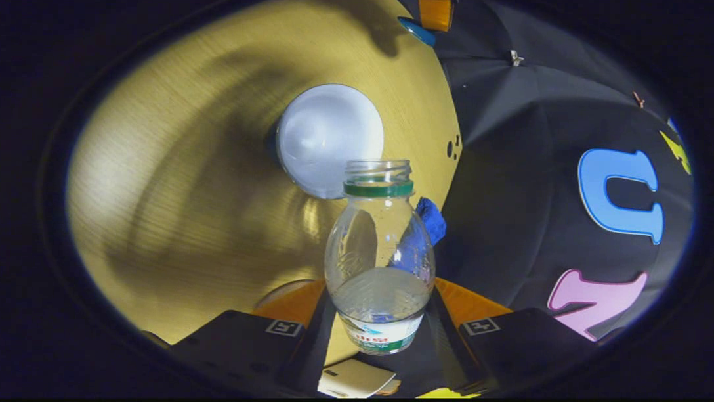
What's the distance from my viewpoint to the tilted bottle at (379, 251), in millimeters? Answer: Around 92 millimeters.
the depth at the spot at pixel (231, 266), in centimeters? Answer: Close to 12.6 centimeters.
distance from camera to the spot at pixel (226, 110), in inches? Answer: The depth is 3.9 inches.
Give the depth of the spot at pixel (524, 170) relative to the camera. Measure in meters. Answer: Estimated at 0.378 meters.
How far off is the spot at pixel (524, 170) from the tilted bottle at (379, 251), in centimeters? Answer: 49.6 centimeters or so.
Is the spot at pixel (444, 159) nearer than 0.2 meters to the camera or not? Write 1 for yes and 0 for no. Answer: 0
